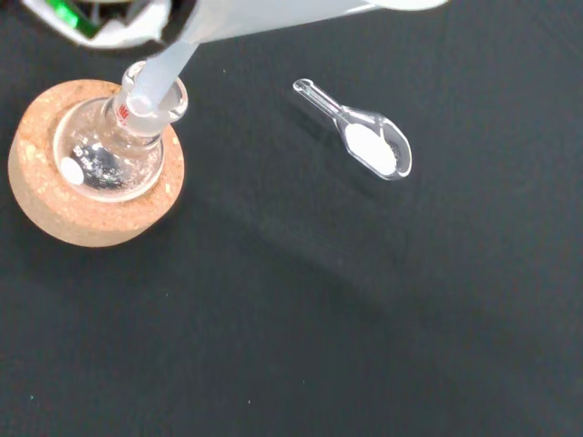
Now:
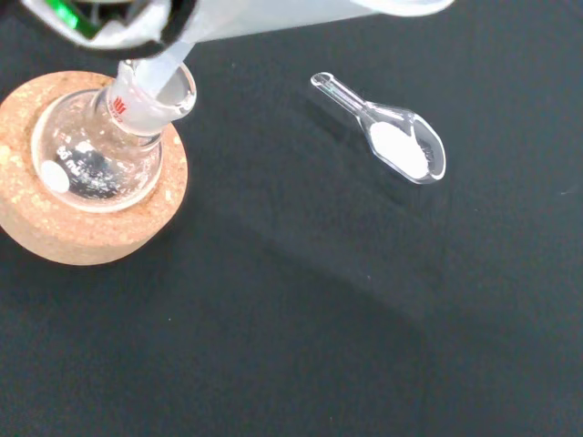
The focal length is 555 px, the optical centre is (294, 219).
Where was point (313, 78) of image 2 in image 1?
[295, 84]
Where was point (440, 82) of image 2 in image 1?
[410, 88]
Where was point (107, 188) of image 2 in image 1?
[117, 181]
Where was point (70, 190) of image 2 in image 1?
[85, 183]
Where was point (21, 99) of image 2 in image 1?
[44, 104]
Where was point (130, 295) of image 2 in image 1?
[133, 274]
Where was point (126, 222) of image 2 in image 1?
[132, 211]
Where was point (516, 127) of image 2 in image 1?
[477, 129]
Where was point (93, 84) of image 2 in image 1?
[104, 91]
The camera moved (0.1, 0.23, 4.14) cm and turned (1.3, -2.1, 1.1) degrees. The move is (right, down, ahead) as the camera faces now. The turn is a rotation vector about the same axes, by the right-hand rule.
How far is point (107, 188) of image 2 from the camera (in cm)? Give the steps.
In image 1: (117, 181)
Lens distortion: small
With the camera's turn undone = (117, 181) rotated by (-1.3, 2.1, -1.1) degrees = (139, 197)
Parallax in x = 139 - 107 = 32 px
Pixels from centre = 139 - 294 = -155 px
Depth = (focal length * move right - pixels from centre * move ahead) / parallax = (555 * 0.1 - (-155) * 4.14) / 32 = (55.5 - (-641.7)) / 32 = 697.2 / 32 = 21.8 cm
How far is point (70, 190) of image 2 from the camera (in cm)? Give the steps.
In image 1: (85, 183)
Lens distortion: small
With the camera's turn undone = (85, 183) rotated by (-1.3, 2.1, -1.1) degrees = (108, 200)
Parallax in x = 108 - 70 = 38 px
Pixels from centre = 108 - 294 = -186 px
Depth = (focal length * move right - pixels from centre * move ahead) / parallax = (555 * 0.1 - (-186) * 4.14) / 38 = (55.5 - (-770.04)) / 38 = 825.54 / 38 = 21.7 cm
